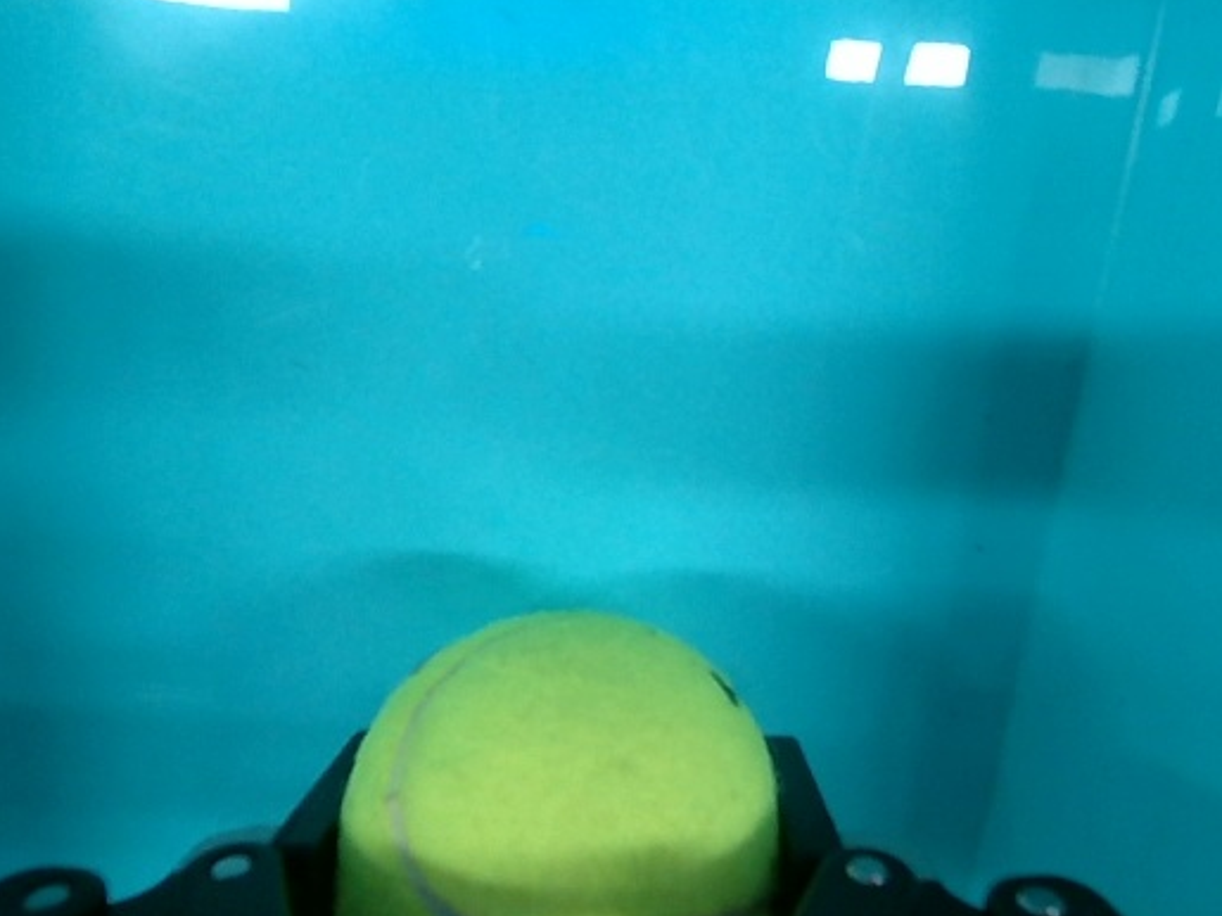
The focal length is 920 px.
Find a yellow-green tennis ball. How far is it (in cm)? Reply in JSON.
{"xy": [558, 815], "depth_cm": 11.4}
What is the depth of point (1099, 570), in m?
0.181
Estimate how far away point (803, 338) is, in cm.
18.0
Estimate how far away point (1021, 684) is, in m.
0.203
